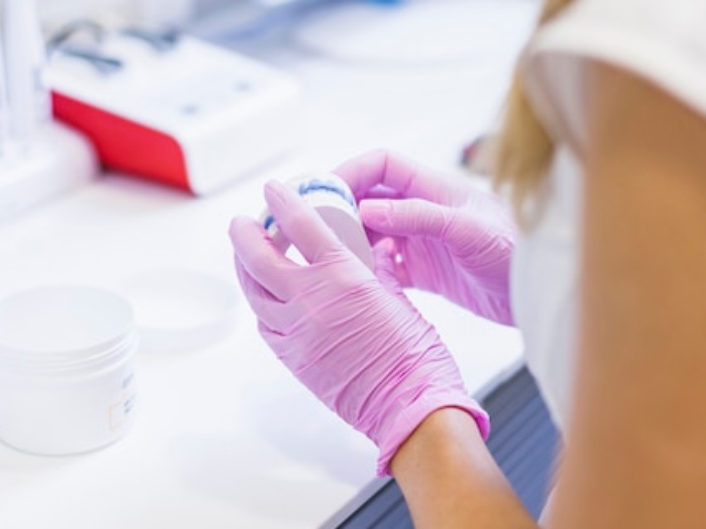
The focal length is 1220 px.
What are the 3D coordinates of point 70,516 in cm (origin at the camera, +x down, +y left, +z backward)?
(17, 19, -82)

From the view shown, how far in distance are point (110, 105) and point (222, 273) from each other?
0.27 metres

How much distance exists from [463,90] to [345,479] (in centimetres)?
84

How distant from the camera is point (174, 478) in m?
0.86

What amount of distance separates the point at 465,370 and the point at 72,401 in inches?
12.9

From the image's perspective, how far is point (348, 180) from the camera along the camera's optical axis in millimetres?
1068

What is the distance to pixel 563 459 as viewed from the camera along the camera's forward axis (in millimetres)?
596

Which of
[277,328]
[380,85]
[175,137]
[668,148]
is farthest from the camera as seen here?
[380,85]

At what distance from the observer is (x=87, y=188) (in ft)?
4.26

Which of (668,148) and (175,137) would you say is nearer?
(668,148)

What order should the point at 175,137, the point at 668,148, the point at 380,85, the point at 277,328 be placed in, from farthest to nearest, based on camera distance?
1. the point at 380,85
2. the point at 175,137
3. the point at 277,328
4. the point at 668,148

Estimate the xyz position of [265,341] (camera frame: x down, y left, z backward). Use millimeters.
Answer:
(63, 71, -995)

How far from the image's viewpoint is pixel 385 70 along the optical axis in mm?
1670

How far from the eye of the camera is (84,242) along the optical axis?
3.88 feet

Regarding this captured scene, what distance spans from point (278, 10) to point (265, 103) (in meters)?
0.50

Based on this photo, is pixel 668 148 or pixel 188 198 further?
pixel 188 198

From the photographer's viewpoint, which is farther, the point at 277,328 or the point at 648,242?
the point at 277,328

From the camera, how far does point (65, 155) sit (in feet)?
4.17

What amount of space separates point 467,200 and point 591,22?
1.85 feet

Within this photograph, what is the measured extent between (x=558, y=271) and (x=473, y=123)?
855mm

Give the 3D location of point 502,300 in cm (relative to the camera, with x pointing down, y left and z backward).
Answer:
(3, -13, -103)

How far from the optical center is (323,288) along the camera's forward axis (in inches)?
34.4

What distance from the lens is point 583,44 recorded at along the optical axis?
0.51m
